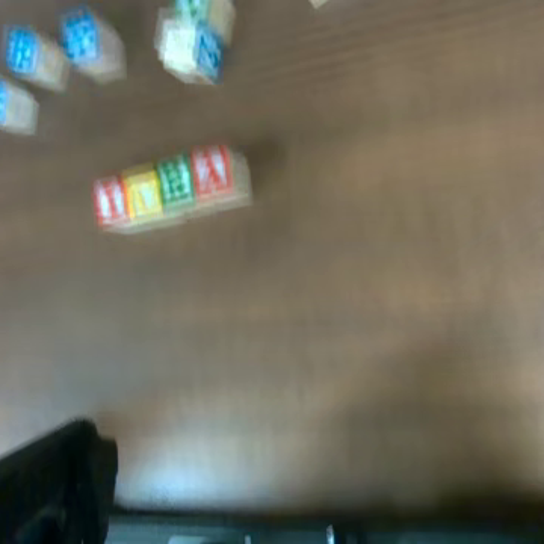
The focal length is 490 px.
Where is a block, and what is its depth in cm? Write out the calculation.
Pixel: (37, 61)
Edges: (24, 79), (44, 39)
Span in the image = √((44 − 24)² + (79 − 39)²) = 45 px
Physical span ≈ 4.0 cm
Distance = focal length × physical span ÷ span in the image = 490 × 4.0 ÷ 45 = 43.6 cm
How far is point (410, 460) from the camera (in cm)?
33.1
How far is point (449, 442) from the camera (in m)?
0.32
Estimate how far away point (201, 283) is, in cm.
38.7
